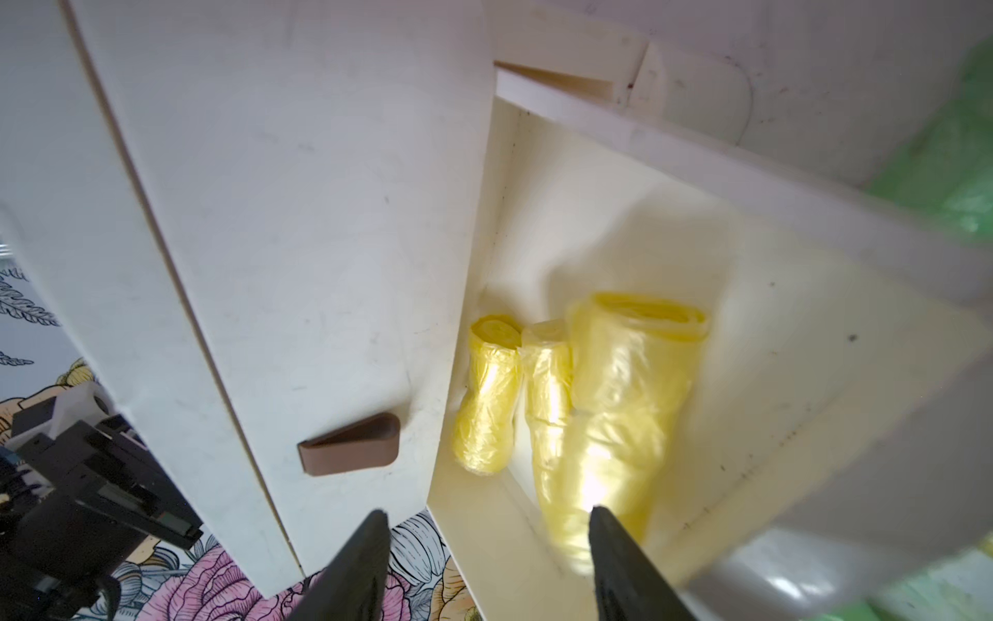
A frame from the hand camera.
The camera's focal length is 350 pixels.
<question>To slide the yellow roll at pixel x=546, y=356 until it touches the brown handle, which way, right or left, must the yellow roll be pushed as seen in the image?</question>
<answer>left</answer>
<question>If the picture were mirrored vertically, on which side of the brown handle would the yellow roll show up, left or right?</question>
<answer>right</answer>
